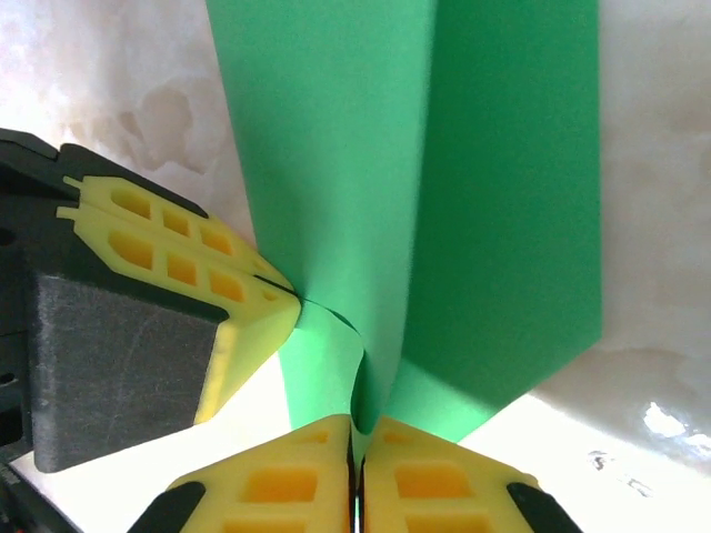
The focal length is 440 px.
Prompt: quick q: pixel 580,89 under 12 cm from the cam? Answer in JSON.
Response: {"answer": true}

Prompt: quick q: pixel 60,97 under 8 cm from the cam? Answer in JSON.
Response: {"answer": false}

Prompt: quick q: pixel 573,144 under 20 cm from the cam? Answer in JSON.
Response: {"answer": true}

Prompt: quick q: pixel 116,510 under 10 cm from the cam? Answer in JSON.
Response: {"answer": false}

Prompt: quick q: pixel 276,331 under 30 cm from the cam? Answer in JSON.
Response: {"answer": true}

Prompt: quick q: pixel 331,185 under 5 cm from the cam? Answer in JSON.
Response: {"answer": false}

